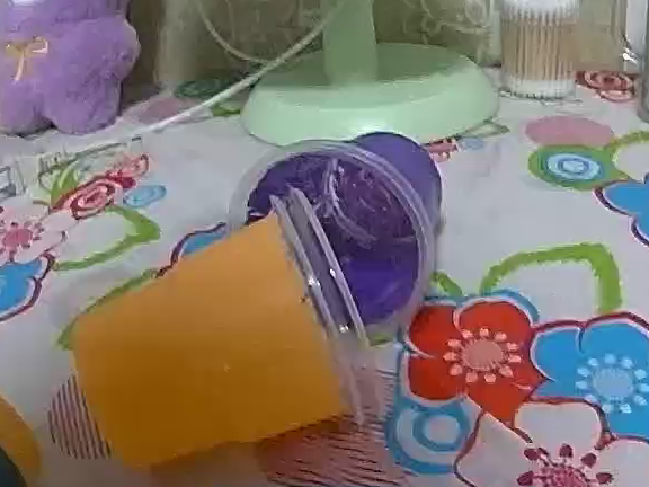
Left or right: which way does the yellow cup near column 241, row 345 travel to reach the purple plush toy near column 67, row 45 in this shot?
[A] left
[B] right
A
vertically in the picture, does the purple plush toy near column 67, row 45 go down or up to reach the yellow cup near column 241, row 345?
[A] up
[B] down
B
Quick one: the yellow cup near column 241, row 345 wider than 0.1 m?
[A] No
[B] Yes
A
